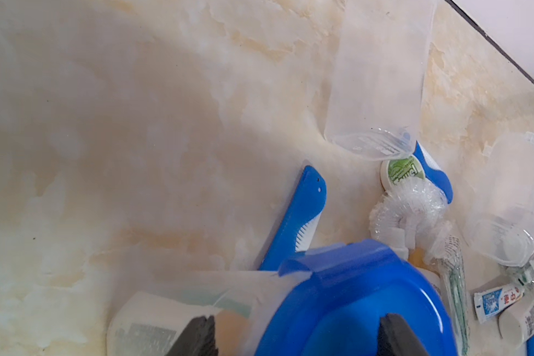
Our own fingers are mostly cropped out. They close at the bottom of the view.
### Is the fingertip distance to the blue toothbrush @ (x=296, y=230) shorter than 39 centimetres? Write 1 for yes and 0 for no.
1

### Is the fingertip distance to the toothpaste tube @ (x=493, y=299) shorter than 60 centimetres? Write 1 for yes and 0 for no.
1

